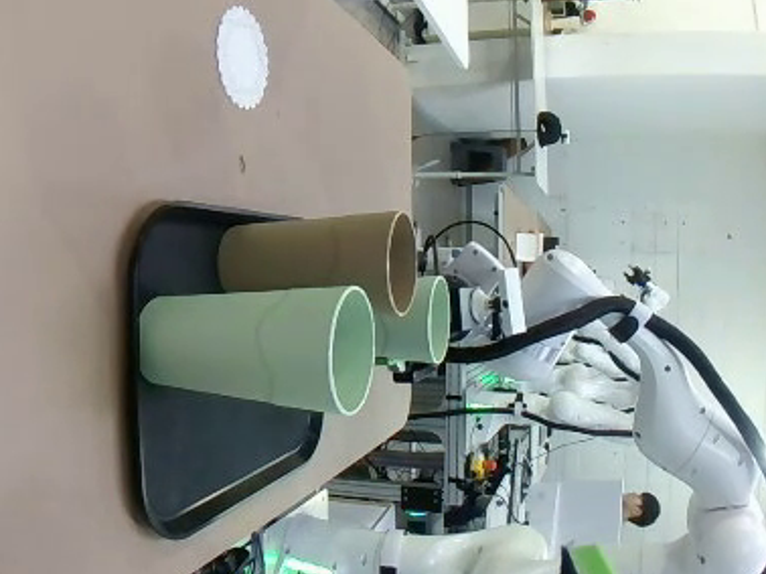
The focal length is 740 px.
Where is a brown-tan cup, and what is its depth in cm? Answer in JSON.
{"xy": [341, 250], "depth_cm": 56.1}
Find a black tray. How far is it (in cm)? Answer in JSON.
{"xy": [207, 451], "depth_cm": 60.6}
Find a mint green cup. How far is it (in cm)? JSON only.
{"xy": [414, 335], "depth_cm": 63.9}
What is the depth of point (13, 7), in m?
0.358
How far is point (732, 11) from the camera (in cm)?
362.7
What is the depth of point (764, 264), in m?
4.489
